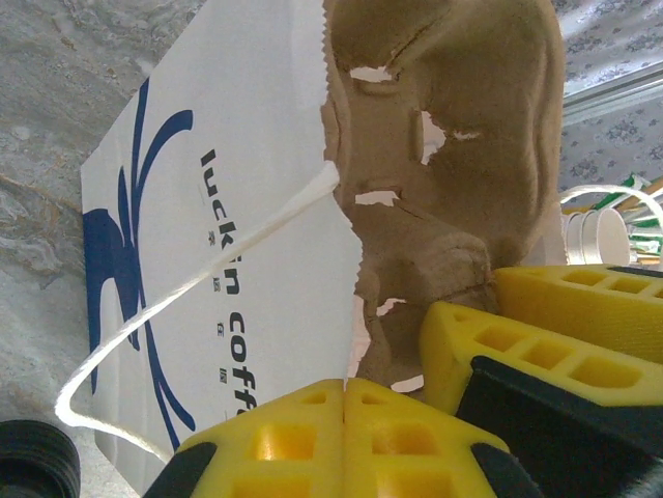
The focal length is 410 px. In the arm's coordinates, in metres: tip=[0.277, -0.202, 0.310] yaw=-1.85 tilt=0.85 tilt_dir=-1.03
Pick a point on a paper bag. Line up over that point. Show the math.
Paper bag: at (218, 140)
Where the gripper would land: (271, 381)
Error right in the image ≈ -0.013 m
Error up in the image ≈ 0.075 m
Image right, in the arm's axes = (cos(yaw), sin(yaw)) = (cos(-1.85), sin(-1.85)) = (-0.276, -0.961)
Image up, in the arm's axes = (-sin(yaw), cos(yaw)) = (0.961, -0.276)
Move = error right · image right + error up · image up = -0.013 · (-0.276, -0.961) + 0.075 · (0.961, -0.276) = (0.076, -0.008) m
Target = tip + move = (0.277, -0.202) + (0.076, -0.008) = (0.353, -0.210) m
Length of the move = √(0.076² + (-0.008)²) = 0.076 m
Already lined up (within 0.02 m)? 0.076 ≥ 0.02, so no
